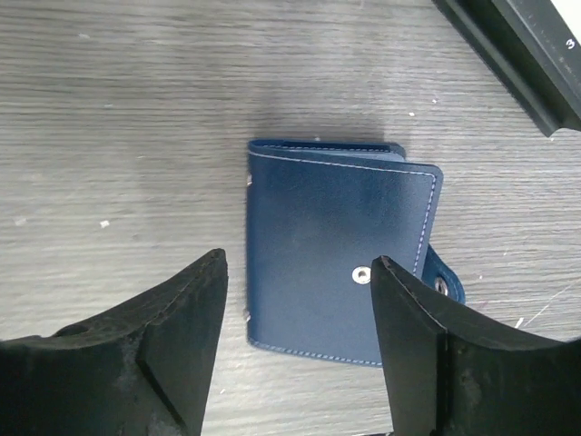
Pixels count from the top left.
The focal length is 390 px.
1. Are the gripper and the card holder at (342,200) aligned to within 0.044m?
Yes
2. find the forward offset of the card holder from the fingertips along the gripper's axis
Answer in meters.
About 0.030m
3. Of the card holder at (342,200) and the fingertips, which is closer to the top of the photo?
The card holder at (342,200)
